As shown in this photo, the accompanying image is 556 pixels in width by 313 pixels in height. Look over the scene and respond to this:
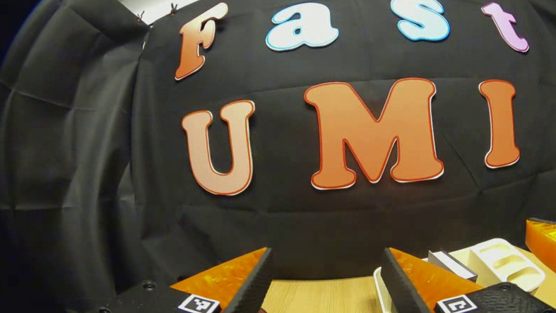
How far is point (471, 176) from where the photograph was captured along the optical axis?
452 millimetres

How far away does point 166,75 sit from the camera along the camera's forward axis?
0.792 meters

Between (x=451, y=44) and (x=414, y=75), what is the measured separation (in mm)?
196

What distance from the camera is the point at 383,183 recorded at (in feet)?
1.757

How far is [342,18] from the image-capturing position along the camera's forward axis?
55.5 centimetres

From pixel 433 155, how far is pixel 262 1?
2.689ft

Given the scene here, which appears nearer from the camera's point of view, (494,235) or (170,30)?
(494,235)

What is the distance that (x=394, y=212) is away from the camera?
0.538m

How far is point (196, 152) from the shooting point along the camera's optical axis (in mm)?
734

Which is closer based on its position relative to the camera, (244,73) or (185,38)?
(244,73)

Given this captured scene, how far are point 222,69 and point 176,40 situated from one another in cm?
35.1

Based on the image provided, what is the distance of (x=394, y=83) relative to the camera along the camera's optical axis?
1.677ft

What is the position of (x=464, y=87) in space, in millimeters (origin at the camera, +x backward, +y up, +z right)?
(-439, 219, 506)

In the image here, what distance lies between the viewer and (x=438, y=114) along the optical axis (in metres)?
0.478

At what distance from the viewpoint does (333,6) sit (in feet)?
1.840

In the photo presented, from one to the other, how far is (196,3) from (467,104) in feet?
3.725

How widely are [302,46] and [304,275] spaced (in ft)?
2.692

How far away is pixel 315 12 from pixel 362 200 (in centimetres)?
66.5

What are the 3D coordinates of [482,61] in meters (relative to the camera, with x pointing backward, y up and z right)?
(-0.391, 0.316, 0.569)

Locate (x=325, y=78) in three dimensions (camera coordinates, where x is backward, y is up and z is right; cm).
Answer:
(-56.9, 24.0, 12.2)

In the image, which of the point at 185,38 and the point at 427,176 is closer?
the point at 427,176
